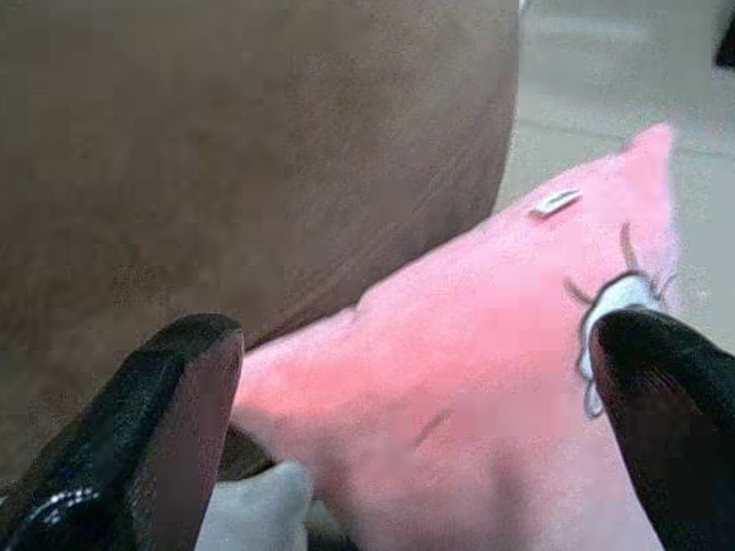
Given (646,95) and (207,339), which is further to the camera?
(646,95)

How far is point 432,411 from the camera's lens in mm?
227

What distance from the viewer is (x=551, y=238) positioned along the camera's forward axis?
0.851ft

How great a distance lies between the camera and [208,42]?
0.30 meters

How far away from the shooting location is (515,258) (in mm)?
254

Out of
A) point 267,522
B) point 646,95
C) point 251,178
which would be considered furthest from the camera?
point 646,95

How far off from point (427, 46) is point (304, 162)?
116mm

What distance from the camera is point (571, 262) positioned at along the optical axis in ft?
0.82

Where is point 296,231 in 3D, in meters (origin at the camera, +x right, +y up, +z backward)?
(-0.033, 0.020, -0.252)

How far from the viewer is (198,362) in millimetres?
79

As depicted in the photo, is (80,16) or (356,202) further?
(80,16)

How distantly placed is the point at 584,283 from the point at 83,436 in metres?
0.23

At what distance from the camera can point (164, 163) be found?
256mm

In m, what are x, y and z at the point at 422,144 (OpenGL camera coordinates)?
(0.029, 0.069, -0.288)

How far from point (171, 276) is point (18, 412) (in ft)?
0.26

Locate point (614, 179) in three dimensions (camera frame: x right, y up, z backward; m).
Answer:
(0.128, 0.050, -0.280)

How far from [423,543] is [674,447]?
19.0 centimetres

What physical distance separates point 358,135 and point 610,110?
70.6 cm

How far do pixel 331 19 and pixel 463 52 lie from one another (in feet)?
0.27

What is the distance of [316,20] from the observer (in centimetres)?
31.7

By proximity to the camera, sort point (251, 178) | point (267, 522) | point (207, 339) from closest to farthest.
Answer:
point (207, 339), point (267, 522), point (251, 178)

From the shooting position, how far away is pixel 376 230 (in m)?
0.27

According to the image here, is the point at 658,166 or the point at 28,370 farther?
the point at 658,166
